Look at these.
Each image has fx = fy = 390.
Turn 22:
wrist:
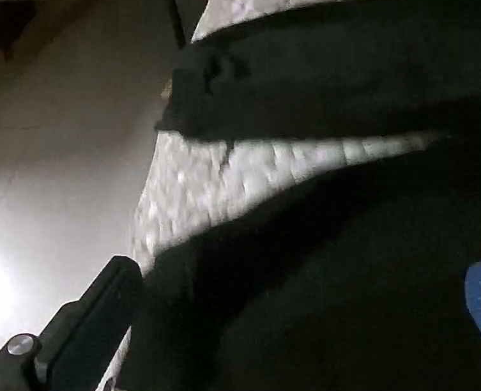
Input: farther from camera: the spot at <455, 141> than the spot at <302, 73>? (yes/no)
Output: no
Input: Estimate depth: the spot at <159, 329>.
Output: approximately 0.204 m
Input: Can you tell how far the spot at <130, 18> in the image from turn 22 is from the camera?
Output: approximately 1.036 m
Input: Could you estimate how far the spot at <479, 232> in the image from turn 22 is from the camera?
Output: approximately 0.205 m
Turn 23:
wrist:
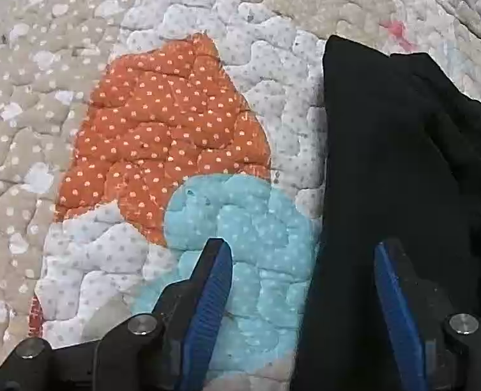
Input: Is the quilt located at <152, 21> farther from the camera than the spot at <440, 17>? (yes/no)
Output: no
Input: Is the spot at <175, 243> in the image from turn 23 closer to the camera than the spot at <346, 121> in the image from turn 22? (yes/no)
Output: yes
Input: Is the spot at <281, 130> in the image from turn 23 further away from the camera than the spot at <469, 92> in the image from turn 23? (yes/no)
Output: no
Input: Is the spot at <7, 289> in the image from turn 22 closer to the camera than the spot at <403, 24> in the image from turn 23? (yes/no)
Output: no
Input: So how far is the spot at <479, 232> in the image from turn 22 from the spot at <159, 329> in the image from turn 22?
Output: approximately 0.193 m
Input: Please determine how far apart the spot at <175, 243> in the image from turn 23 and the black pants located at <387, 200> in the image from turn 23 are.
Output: approximately 0.093 m
